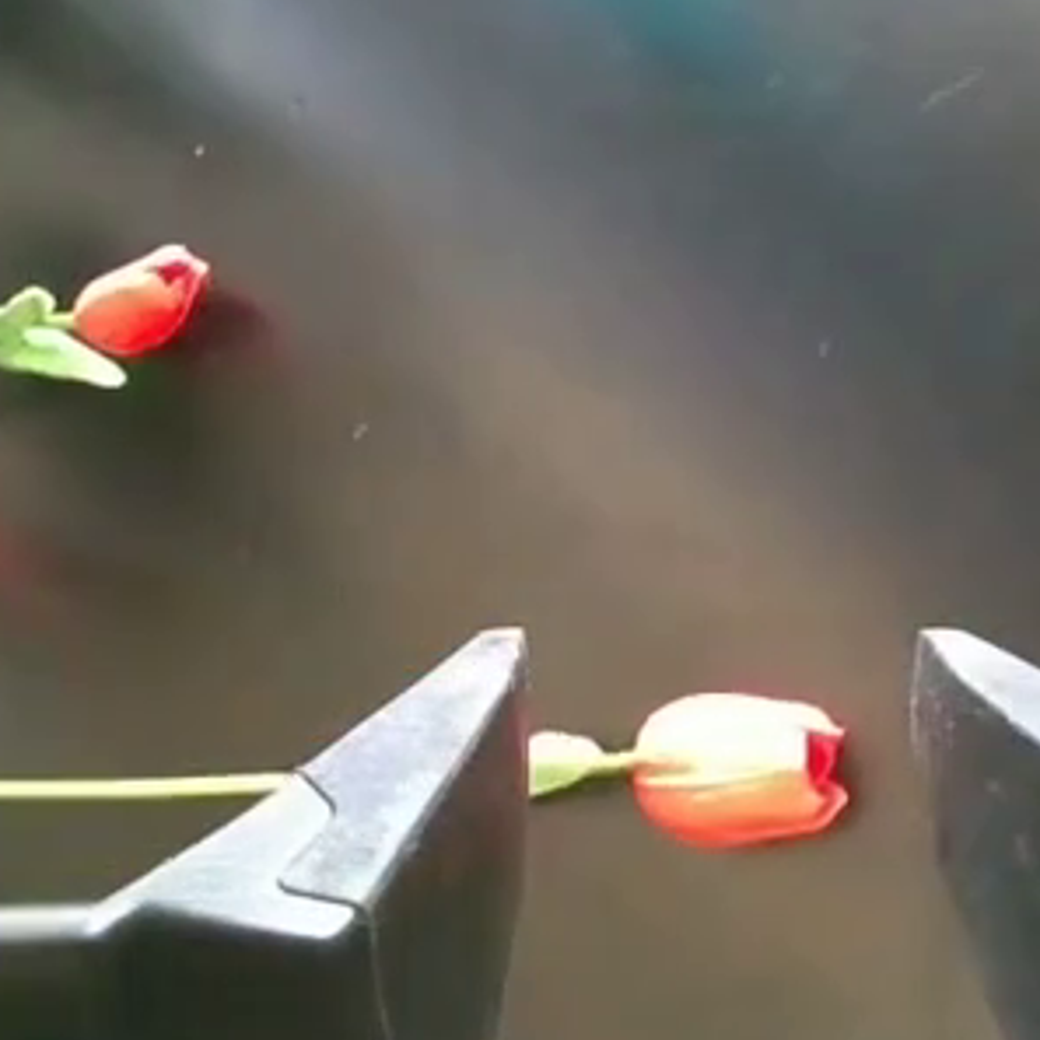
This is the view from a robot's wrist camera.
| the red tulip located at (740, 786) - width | 4.4 cm |
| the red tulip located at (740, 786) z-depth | 25.2 cm |
